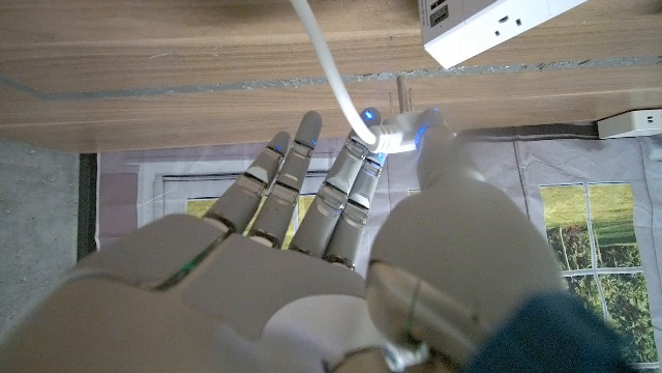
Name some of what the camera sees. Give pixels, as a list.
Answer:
- power adapter (398, 133)

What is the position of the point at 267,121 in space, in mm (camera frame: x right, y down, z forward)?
(-127, -127, 437)

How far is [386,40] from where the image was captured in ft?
0.821

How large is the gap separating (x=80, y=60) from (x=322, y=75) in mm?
261

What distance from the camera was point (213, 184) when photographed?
1.844 ft

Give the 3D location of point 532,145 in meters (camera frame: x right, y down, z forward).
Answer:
(0.506, -0.116, 0.593)

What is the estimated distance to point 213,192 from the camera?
56.1cm

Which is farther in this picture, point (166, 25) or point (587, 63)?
point (587, 63)

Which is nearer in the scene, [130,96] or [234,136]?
[130,96]

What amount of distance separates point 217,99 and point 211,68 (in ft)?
0.255

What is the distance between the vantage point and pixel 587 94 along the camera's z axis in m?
0.430

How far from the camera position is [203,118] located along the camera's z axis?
1.328 ft

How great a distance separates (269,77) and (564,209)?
2.420ft

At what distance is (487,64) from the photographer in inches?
12.25

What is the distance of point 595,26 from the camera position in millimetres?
254

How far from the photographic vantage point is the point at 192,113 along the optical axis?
1.254 ft

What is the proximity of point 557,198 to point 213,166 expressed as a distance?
2.816ft

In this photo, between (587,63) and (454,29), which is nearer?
(454,29)
